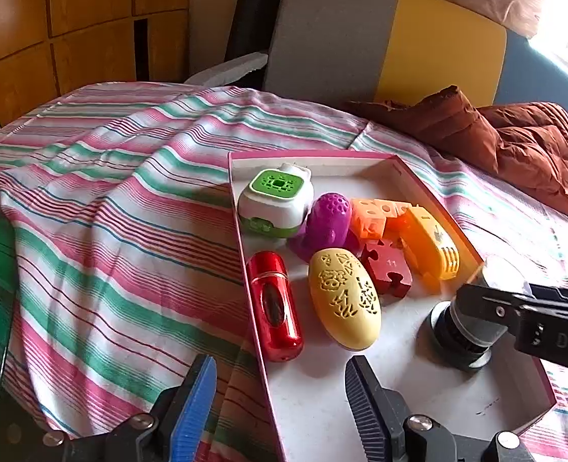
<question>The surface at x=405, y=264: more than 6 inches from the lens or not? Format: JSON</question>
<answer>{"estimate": true}</answer>
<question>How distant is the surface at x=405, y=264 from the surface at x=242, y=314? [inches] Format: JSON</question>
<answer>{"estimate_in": 4.9}</answer>
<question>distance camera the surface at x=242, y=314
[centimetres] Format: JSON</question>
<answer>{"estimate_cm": 19.5}</answer>
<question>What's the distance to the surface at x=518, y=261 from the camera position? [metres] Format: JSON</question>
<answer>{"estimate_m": 0.276}</answer>
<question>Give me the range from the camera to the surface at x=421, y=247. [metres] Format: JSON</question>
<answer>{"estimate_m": 0.231}</answer>
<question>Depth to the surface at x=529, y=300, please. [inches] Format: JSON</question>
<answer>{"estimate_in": 4.4}</answer>
